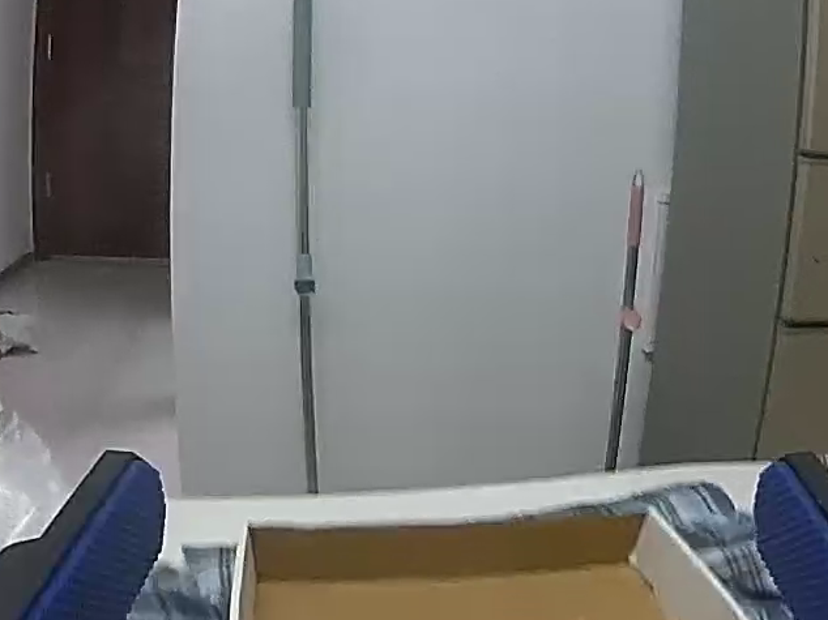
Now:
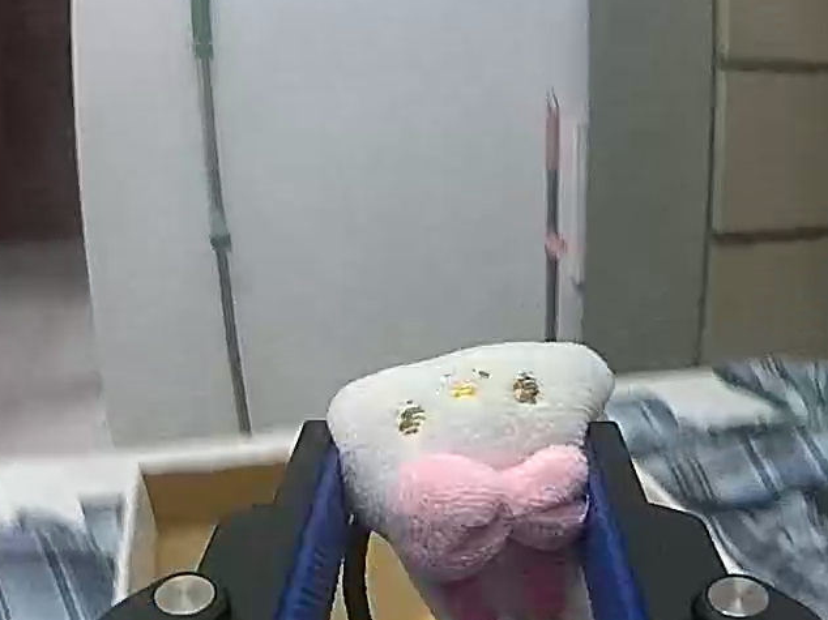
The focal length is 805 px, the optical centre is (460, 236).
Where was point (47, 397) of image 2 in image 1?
[113, 414]
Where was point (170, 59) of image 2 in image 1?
[269, 105]
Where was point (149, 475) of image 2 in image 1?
[255, 529]
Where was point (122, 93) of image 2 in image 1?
[219, 134]
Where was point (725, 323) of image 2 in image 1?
[784, 413]
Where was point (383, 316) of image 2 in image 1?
[456, 370]
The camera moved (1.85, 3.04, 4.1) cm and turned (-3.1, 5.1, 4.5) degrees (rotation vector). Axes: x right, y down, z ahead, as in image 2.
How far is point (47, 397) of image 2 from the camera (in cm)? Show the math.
Same point in image 1: (113, 414)
Lens distortion: too large to triangulate
Depth by eye: about 217.9 cm
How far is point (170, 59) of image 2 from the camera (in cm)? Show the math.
Same point in image 1: (269, 105)
Lens distortion: too large to triangulate
Depth by eye: about 131.8 cm
